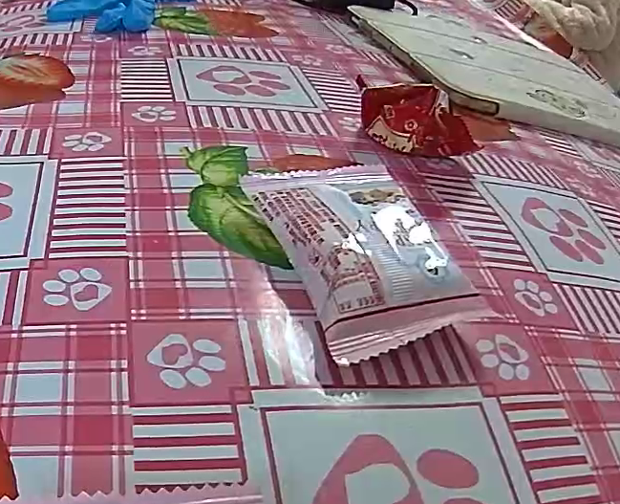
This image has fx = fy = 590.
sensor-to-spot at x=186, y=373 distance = 142 millimeters.
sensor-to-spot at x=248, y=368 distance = 148 millimeters.
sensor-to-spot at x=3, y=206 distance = 184 millimeters.
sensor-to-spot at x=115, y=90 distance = 273 millimeters.
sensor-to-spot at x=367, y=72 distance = 358 millimeters.
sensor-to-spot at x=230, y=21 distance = 403 millimeters.
